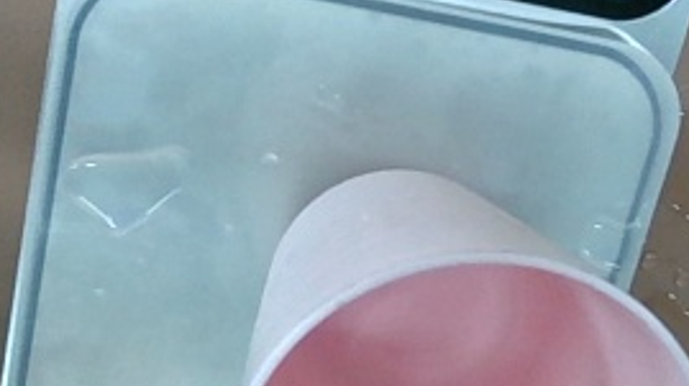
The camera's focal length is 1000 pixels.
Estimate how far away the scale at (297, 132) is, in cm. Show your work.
Real size ≈ 14.5 cm
Endpoints: (44, 94), (660, 187)
Size in the image = √((660 − 44)² + (187 − 94)²) = 623 px
Depth = focal length × real size / size in the image = 1000 × 14.5 / 623 = 23.3 cm
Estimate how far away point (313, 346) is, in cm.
22.9
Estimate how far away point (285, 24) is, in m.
0.22
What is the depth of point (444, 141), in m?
0.23
